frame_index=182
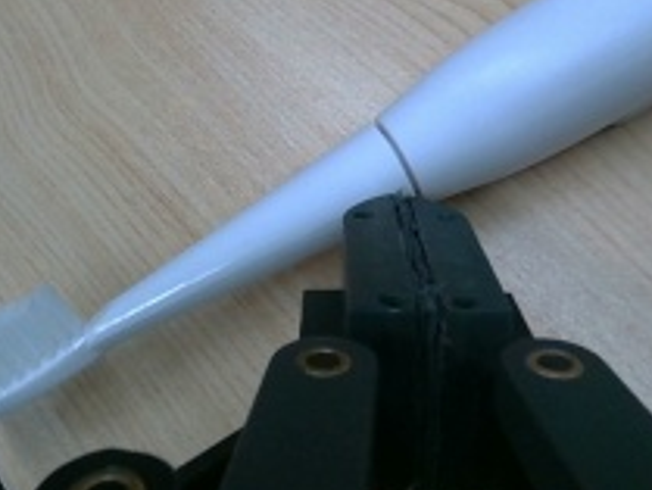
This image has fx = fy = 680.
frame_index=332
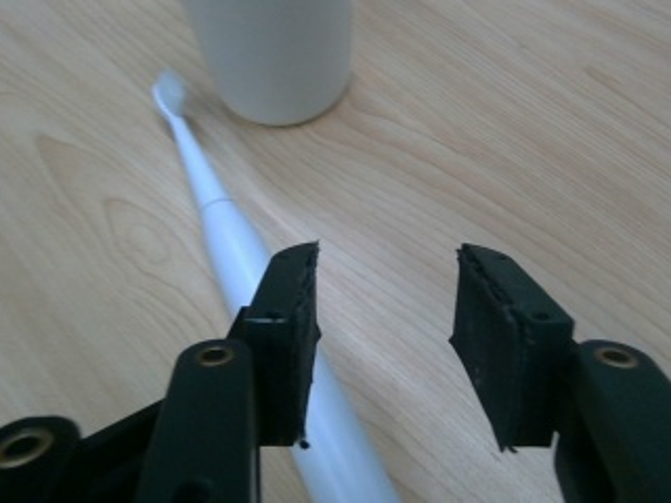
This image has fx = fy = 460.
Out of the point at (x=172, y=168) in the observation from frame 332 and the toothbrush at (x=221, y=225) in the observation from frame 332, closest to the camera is the toothbrush at (x=221, y=225) in the observation from frame 332.
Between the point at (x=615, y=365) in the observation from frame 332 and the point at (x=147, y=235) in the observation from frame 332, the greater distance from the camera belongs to the point at (x=147, y=235) in the observation from frame 332.
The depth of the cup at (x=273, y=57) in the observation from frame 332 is 0.189 m.
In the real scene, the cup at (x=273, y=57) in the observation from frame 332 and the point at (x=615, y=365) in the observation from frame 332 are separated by 0.171 m, point to point.
